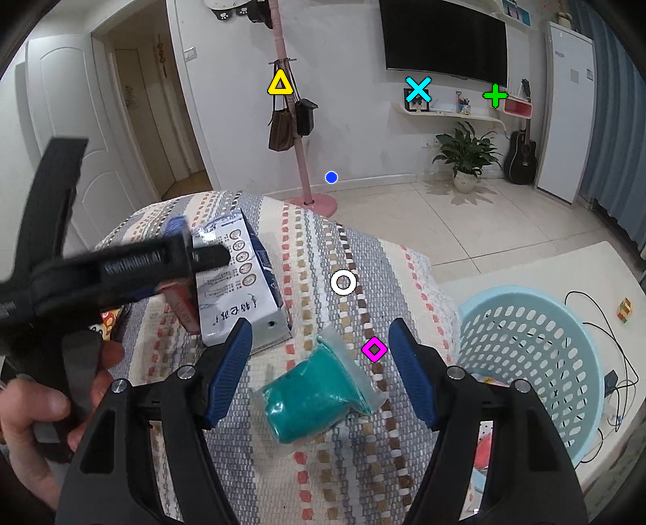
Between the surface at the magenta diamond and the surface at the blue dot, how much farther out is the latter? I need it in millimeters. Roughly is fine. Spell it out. one thousand six hundred twelve millimetres
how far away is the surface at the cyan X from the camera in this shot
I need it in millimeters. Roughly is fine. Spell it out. one thousand three hundred seventeen millimetres
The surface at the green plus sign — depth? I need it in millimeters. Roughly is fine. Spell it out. one thousand two hundred forty-seven millimetres
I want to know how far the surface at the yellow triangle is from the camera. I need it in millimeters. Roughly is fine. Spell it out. one thousand ninety millimetres
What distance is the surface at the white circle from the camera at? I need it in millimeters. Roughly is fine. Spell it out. one hundred ninety-four millimetres
